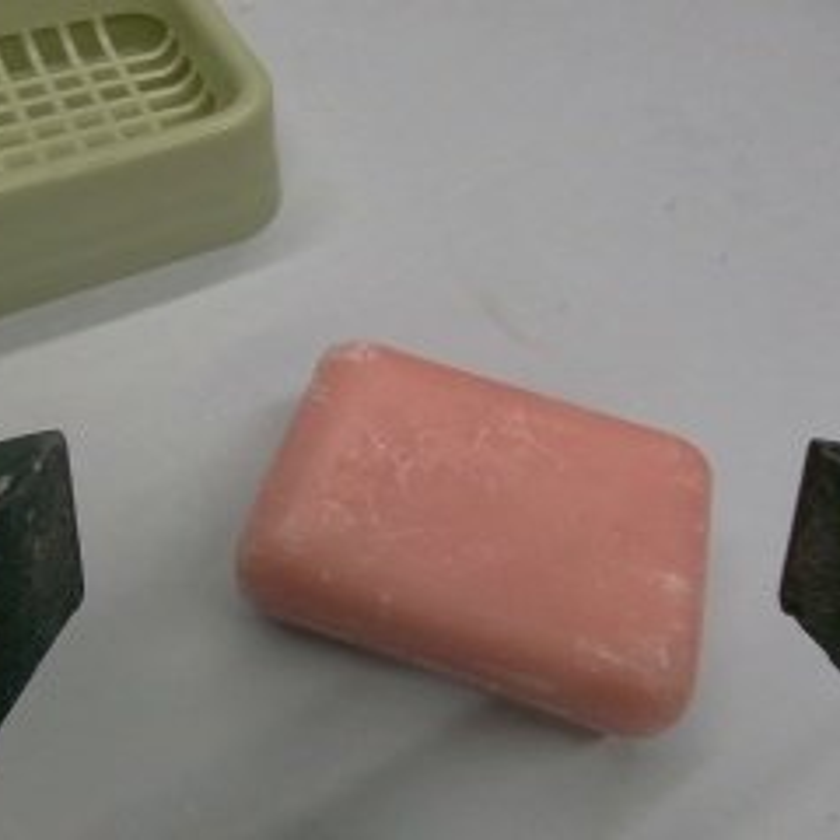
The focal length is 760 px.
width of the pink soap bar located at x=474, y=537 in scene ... 5.2 cm
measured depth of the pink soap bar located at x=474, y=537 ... 12.5 cm
